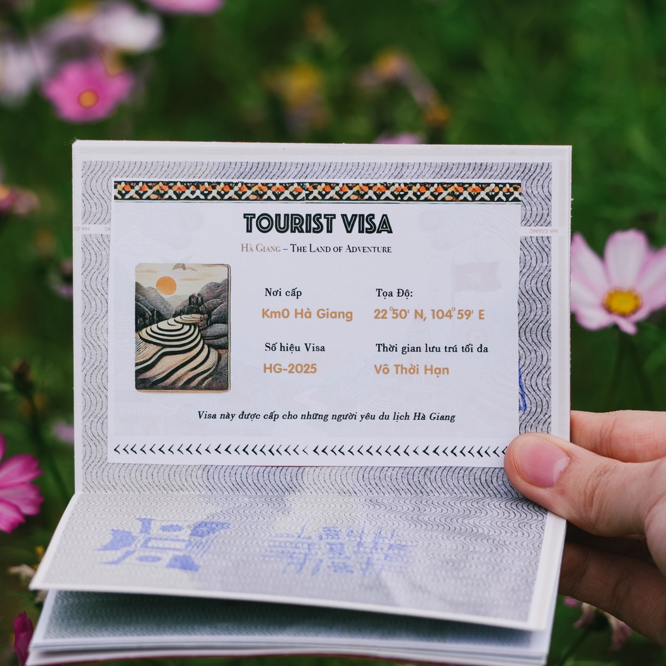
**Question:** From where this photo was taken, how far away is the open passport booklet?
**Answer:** Approx. 40.4 cm.

